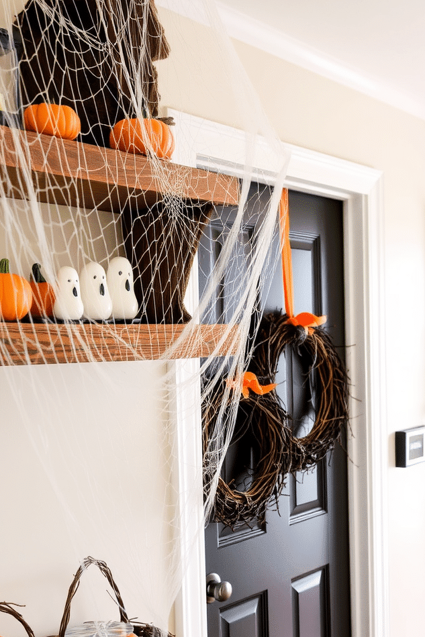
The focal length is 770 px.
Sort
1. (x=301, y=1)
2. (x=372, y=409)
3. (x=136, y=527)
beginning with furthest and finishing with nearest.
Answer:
(x=372, y=409) > (x=301, y=1) > (x=136, y=527)

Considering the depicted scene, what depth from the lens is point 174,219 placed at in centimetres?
151

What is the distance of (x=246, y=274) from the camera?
4.61ft

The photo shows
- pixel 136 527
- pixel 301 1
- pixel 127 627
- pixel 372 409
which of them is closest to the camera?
pixel 127 627

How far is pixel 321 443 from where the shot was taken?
2302 mm

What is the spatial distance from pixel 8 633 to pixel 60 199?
0.83m

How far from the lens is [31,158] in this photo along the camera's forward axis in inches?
48.3

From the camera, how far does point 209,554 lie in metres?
2.01

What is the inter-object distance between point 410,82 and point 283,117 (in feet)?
2.25

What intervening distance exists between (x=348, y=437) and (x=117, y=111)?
1.46 m

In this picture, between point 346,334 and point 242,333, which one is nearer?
point 242,333

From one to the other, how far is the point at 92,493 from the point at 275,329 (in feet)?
2.67

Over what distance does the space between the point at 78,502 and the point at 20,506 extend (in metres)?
0.14

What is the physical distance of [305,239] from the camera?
7.96 ft

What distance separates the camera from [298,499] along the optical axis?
92.5 inches

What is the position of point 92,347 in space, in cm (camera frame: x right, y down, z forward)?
(-20, 5, 129)

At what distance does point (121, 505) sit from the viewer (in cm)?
167

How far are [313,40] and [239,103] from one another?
1020mm

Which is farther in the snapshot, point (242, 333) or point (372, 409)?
point (372, 409)

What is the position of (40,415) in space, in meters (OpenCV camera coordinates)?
(-0.33, 0.19, 1.50)

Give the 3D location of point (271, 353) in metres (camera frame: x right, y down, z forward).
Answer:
(0.17, 0.10, 2.16)

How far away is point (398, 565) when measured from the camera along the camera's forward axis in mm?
2705
